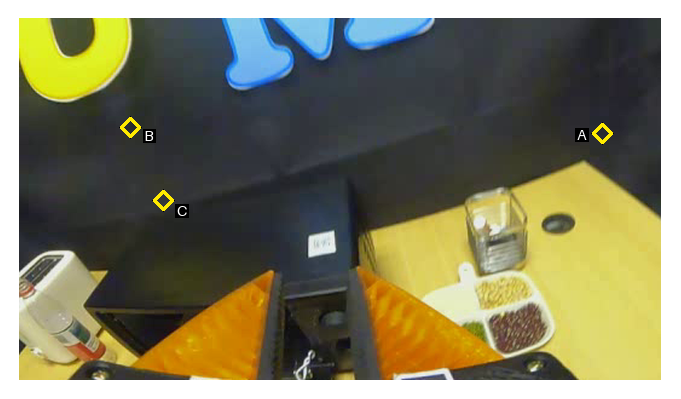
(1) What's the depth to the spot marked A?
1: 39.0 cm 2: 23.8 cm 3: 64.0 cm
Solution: 3
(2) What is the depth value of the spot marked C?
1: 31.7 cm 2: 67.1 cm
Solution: 2
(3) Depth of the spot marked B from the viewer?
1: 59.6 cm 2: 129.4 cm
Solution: 1
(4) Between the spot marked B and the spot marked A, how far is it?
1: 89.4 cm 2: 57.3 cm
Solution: 1
